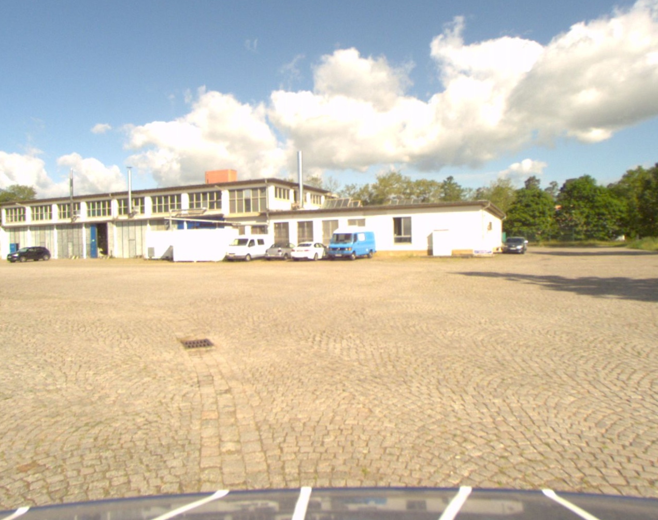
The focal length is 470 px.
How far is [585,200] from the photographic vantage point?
7802cm

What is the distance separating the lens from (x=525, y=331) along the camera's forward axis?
305 inches

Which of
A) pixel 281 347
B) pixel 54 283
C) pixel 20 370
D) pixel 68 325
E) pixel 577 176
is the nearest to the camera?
pixel 20 370

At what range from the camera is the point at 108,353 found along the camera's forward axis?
7348mm

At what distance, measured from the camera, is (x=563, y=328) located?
26.1 ft

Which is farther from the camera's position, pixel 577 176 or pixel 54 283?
pixel 577 176

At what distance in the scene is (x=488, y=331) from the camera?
7.84 metres

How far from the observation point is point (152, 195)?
49.5m

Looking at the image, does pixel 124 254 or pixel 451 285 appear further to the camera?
pixel 124 254

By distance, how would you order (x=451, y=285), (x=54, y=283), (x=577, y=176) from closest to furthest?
1. (x=451, y=285)
2. (x=54, y=283)
3. (x=577, y=176)

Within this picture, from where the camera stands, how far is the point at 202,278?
66.1ft

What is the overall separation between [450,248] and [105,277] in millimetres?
24885

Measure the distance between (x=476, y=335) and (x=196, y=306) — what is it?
24.3ft

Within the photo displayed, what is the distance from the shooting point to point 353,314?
31.8 ft

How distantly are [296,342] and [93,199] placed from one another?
53.5 metres

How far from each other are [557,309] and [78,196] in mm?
55460

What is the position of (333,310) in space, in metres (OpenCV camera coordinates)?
(0.05, 1.11, 10.44)

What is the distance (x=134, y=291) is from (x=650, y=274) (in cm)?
1954

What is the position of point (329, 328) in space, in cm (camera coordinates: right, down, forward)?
(-4, 123, 855)

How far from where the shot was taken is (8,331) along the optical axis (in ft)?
30.4

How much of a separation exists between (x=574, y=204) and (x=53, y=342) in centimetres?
8552

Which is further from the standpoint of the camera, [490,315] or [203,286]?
[203,286]

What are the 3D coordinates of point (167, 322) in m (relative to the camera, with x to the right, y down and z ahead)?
(-3.59, 1.37, 10.21)
